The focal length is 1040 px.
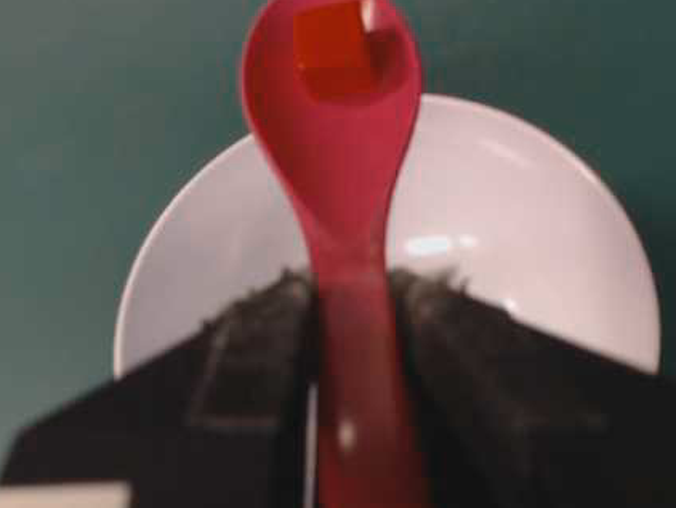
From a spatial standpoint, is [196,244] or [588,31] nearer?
[196,244]

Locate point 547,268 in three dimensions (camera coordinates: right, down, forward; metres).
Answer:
(0.063, 0.004, 0.316)

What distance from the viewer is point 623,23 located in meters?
0.386

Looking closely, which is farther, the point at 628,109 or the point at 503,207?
the point at 628,109

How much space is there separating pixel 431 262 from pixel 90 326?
12.7 centimetres

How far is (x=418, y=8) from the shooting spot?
0.406 meters

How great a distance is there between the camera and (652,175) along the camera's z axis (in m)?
0.358

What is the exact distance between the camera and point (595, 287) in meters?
0.299

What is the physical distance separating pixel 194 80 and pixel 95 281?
9.0 centimetres

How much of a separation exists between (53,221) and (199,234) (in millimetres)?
100

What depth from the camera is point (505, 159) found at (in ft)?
1.031

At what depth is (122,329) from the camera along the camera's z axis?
0.299m

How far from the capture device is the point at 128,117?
41.0cm

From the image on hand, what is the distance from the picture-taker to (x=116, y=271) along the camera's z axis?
381 mm

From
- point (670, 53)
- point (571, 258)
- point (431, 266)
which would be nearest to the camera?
point (571, 258)

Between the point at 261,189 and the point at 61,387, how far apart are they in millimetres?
107

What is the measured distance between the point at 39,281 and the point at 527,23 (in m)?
0.207

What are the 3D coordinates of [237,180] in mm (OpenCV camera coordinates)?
(-31, -23, 323)

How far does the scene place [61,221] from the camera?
39.5 cm

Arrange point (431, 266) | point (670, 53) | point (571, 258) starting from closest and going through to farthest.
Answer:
point (571, 258), point (431, 266), point (670, 53)

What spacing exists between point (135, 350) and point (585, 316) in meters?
0.130

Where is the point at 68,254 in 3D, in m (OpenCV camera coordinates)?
(-0.102, 0.000, 0.388)
